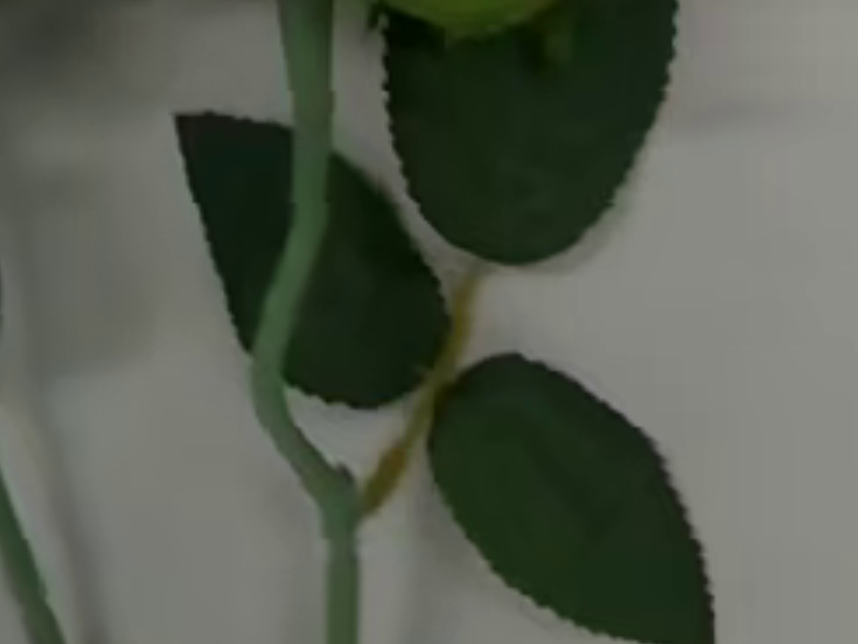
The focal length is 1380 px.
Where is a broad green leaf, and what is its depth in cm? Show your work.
Pixel: (562, 498)
Edge pixels: (437, 405), (712, 611)
Apparent size = √((712 − 437)² + (611 − 405)²) = 344 px
Real size ≈ 5.6 cm
Distance from the camera = focal length × real size ÷ apparent size = 1380 × 5.6 ÷ 344 = 22.5 cm
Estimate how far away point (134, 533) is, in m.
0.246
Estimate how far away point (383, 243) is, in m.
0.221
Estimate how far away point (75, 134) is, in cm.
23.6
